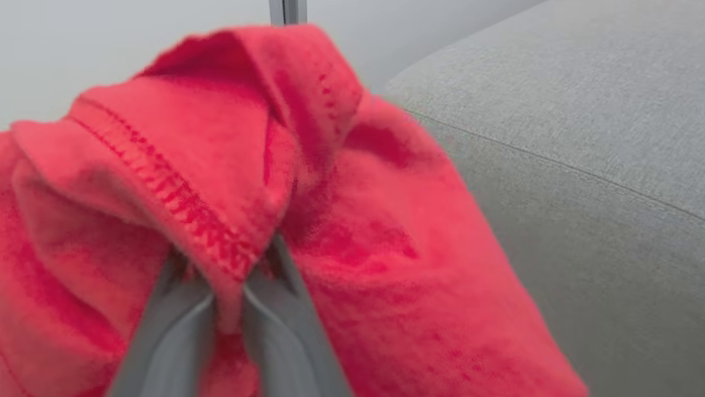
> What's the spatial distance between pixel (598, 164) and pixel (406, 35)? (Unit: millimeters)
615
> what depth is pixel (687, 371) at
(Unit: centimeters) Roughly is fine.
40
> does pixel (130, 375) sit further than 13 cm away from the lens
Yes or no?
No.
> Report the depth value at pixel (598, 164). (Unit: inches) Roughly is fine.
17
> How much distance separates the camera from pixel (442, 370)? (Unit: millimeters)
95
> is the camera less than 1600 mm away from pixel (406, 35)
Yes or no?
Yes.
